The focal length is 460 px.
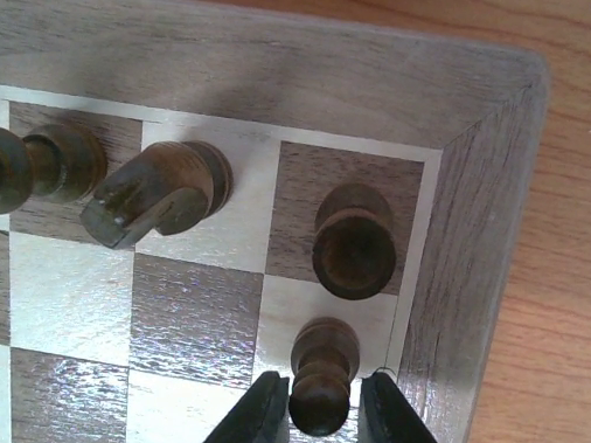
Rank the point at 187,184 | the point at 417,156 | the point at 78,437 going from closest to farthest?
1. the point at 187,184
2. the point at 417,156
3. the point at 78,437

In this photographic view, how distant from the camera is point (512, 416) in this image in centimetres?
12.9

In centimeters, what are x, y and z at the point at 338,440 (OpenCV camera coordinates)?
(1.0, 5.4, 11.0)

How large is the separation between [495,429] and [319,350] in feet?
0.25

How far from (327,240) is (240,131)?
41 mm

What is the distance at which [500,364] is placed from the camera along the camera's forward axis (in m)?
0.13

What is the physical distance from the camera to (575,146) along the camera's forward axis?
0.371ft

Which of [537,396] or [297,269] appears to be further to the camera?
[537,396]

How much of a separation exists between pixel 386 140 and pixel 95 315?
8.0cm

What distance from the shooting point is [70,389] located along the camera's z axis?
0.12m

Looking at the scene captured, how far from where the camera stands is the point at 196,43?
0.10 metres

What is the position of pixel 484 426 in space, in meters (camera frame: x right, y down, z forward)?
(0.056, 0.061, 0.131)

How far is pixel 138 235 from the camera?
71 mm

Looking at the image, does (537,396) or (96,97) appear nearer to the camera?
(96,97)

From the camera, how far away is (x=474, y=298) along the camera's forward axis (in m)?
0.10

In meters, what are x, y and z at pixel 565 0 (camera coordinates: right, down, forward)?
(0.065, -0.053, 0.107)

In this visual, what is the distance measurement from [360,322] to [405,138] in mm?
42

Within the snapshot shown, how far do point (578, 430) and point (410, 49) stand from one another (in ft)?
0.39

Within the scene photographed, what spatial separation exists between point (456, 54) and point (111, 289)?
0.09 meters

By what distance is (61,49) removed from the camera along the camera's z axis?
0.10 metres

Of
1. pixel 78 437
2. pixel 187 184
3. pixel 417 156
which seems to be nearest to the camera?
pixel 187 184

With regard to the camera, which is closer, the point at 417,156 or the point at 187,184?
the point at 187,184

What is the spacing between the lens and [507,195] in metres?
0.09
